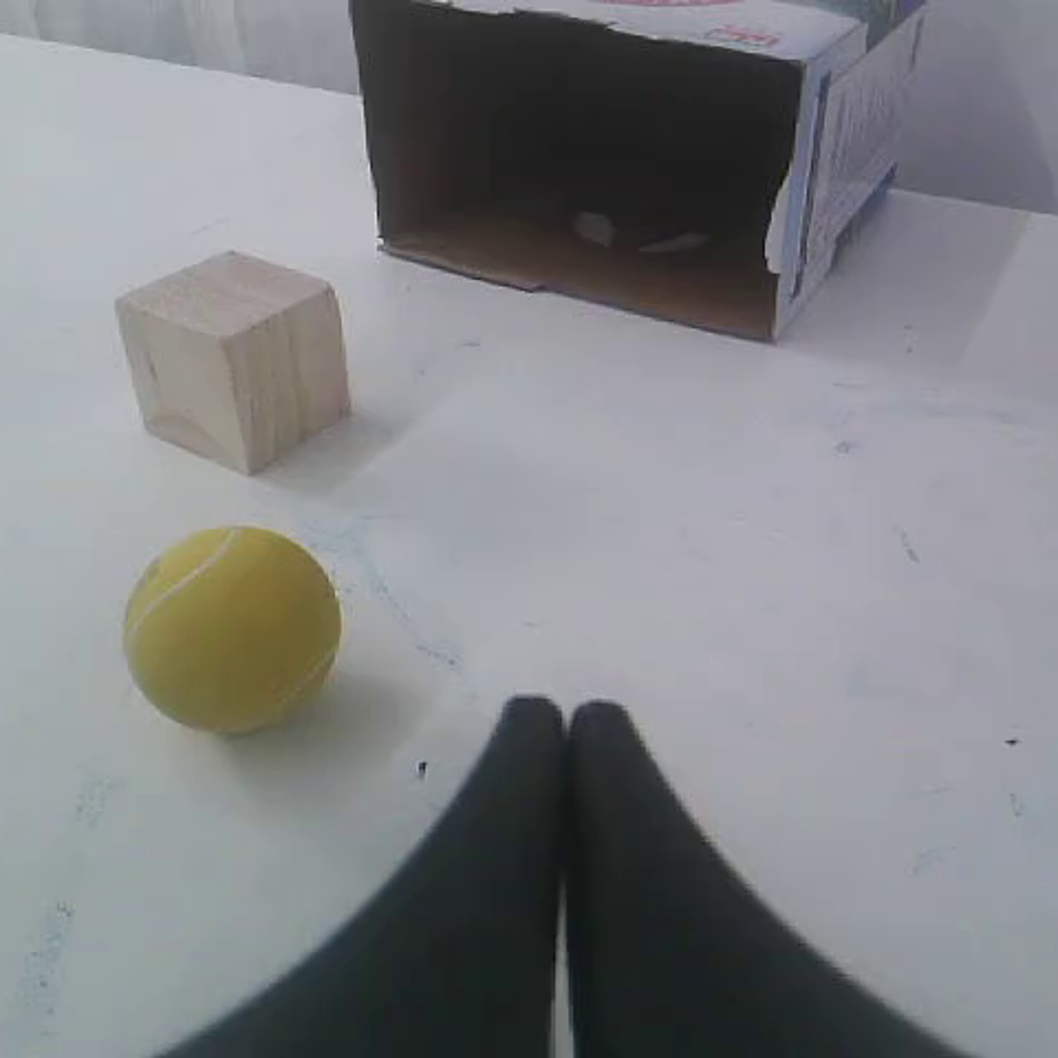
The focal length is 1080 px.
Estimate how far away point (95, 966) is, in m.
0.274
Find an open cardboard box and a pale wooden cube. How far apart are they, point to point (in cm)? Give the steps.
Open cardboard box: at (624, 133), depth ≈ 72.4 cm
Pale wooden cube: at (234, 358), depth ≈ 41.6 cm
Difference in the image plane ≈ 24.8 cm
Depth difference = 72.4 − 41.6 = 30.8 cm
Total distance = √(difference in the image plane² + depth difference²) = √(24.8² + 30.8²) = 39.5 cm
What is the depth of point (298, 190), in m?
0.701
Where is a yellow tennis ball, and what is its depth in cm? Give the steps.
Position in the image: (232, 629)
Opposite edges: (155, 706), (310, 552)
Apparent size = √((310 − 155)² + (706 − 552)²) = 218 px
Actual size ≈ 6.0 cm
Depth = focal length × actual size ÷ apparent size = 1080 × 6.0 ÷ 218 = 29.7 cm
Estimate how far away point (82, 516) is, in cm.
42.2
